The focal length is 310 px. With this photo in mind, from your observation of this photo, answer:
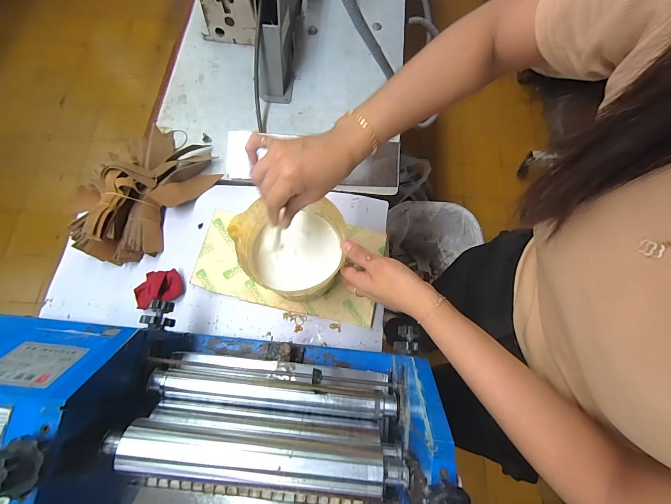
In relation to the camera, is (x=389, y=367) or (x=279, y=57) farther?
(x=279, y=57)

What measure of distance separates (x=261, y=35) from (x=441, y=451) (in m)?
0.69

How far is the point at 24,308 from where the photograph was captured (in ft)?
4.02

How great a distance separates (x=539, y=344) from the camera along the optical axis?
316 mm

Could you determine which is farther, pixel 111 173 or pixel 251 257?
pixel 111 173

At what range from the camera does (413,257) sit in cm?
124.2

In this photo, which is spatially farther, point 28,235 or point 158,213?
point 28,235

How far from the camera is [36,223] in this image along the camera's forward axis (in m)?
1.33

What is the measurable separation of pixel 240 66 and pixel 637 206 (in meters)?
0.75

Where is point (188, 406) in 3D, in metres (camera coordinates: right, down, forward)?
(-0.182, 0.191, 0.388)

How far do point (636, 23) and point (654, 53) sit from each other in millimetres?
32

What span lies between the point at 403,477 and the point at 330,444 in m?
0.08

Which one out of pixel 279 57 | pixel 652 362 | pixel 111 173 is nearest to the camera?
pixel 652 362

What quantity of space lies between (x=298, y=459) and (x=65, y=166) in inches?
77.17

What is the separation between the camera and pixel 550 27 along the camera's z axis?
0.832ft

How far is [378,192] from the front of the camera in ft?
2.00

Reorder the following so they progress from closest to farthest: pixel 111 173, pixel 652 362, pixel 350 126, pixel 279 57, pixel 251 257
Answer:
pixel 652 362, pixel 350 126, pixel 251 257, pixel 111 173, pixel 279 57

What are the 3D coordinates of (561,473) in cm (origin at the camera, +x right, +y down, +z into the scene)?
(17.7, 17.3, 24.4)

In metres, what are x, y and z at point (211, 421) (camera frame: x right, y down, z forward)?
(-0.150, 0.205, 0.378)

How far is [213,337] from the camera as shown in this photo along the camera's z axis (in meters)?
0.49

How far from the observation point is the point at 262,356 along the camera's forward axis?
477 millimetres

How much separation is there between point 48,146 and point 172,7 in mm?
978

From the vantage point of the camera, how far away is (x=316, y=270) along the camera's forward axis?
48.2 cm
